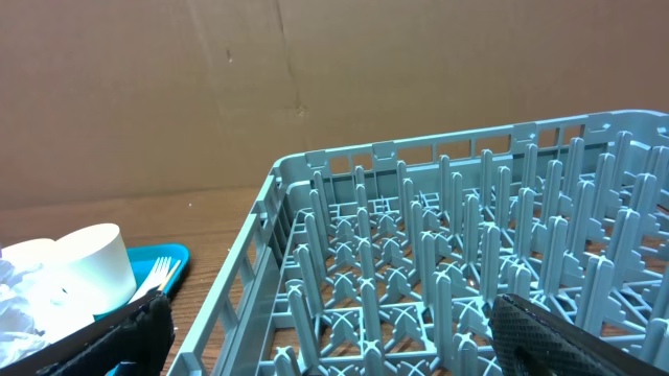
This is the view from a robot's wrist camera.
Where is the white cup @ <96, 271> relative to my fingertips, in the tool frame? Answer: 0.247 m left / 0.156 m down / 0.210 m forward
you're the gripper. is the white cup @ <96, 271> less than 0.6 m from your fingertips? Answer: yep
